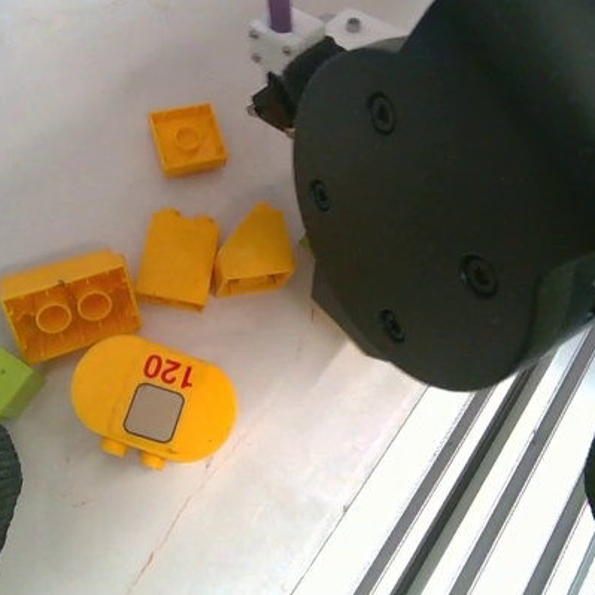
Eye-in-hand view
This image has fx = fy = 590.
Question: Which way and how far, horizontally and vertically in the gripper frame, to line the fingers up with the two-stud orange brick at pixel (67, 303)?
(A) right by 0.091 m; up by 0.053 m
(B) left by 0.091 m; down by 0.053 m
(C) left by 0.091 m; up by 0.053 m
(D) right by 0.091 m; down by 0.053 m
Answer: B

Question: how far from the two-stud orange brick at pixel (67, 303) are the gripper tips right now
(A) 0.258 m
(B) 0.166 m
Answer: B

